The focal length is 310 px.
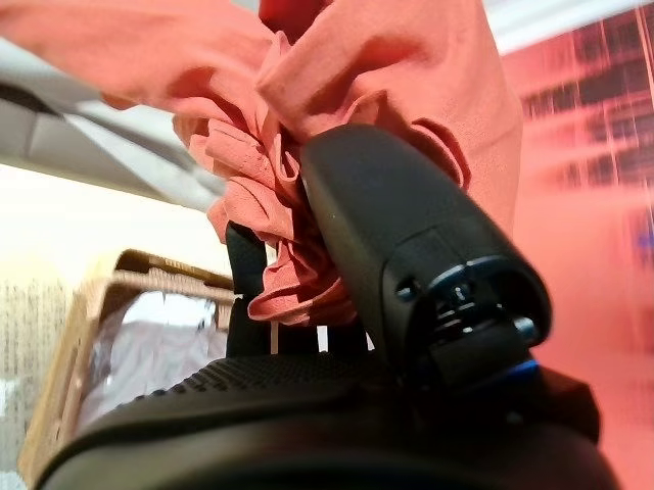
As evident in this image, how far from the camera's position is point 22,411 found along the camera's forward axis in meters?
0.423

